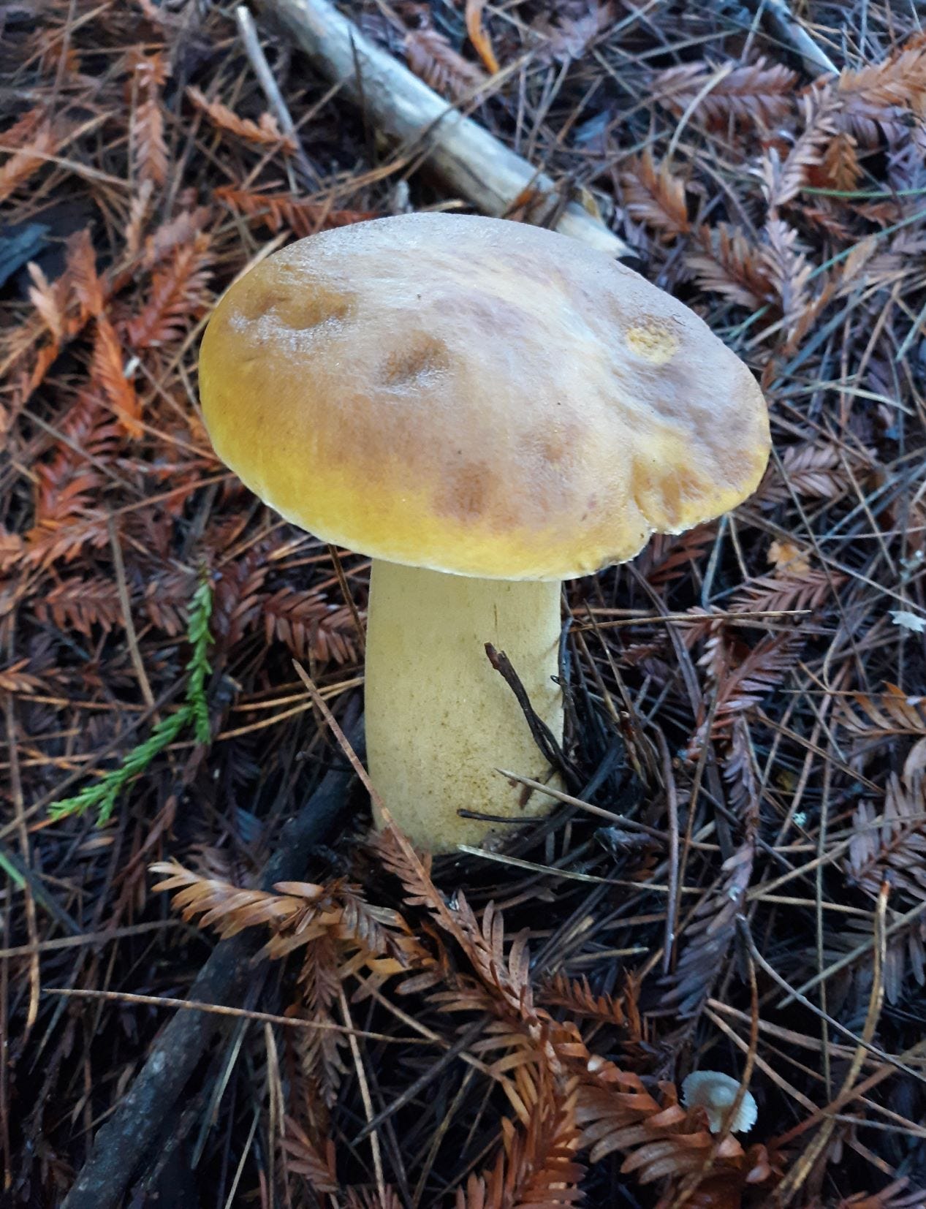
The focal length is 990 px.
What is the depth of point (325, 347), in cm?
15.5
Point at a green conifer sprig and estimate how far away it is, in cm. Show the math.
Location: (162, 729)
Edges: (97, 824), (210, 584)
Size in the image = √((210 − 97)² + (824 − 584)²) = 265 px
Physical size ≈ 5.9 cm
Distance from the camera = focal length × physical size / size in the image = 990 × 5.9 / 265 = 22.0 cm
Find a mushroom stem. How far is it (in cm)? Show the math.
Location: (456, 699)
Edges: (451, 849), (461, 576)
Size in the image = √((461 − 451)² + (849 − 576)²) = 273 px
Physical size ≈ 5.5 cm
Distance from the camera = focal length × physical size / size in the image = 990 × 5.5 / 273 = 19.9 cm
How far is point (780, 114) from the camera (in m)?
0.297
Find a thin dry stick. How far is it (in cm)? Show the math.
Location: (226, 1012)
Edges: (48, 987), (430, 1041)
Size in the image = √((430 − 48)² + (1041 − 987)²) = 386 px
Physical size ≈ 7.0 cm
Distance from the camera = focal length × physical size / size in the image = 990 × 7.0 / 386 = 18.0 cm
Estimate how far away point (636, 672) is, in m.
0.235
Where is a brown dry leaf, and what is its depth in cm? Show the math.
Location: (729, 92)
Edges: (654, 87), (792, 94)
Size in the image = √((792 − 654)² + (94 − 87)²) = 138 px
Physical size ≈ 4.2 cm
Distance from the camera = focal length × physical size / size in the image = 990 × 4.2 / 138 = 30.1 cm
